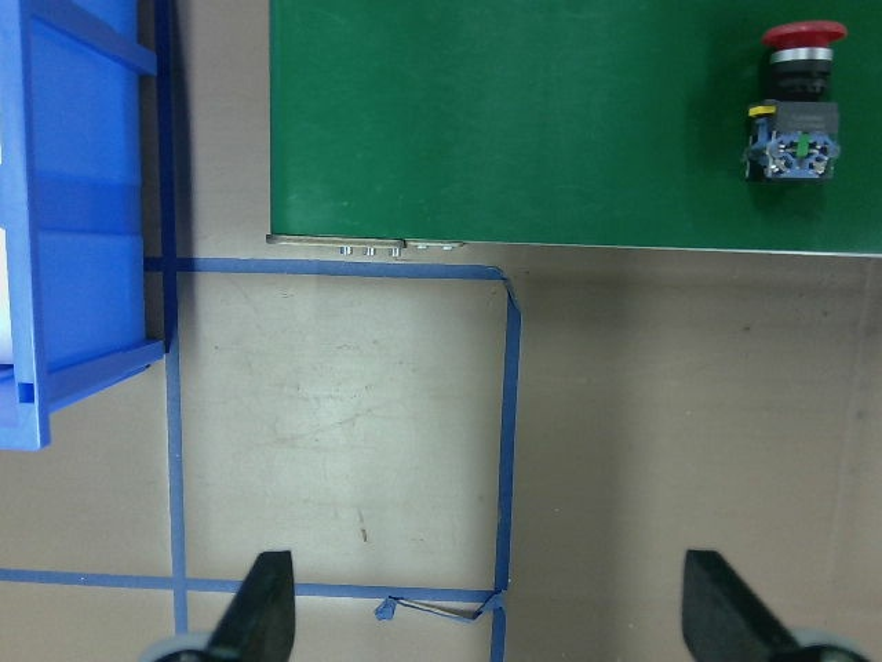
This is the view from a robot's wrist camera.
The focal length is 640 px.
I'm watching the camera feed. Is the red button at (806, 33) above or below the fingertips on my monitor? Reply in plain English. The red button at (806, 33) appears above the fingertips in the camera image.
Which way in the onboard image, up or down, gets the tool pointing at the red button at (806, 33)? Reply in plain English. In the picture, up.
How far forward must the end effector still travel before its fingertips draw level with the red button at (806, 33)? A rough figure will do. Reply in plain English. Close to 18 cm.
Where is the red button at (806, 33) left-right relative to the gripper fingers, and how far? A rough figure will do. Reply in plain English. Approximately 17 cm to the right.
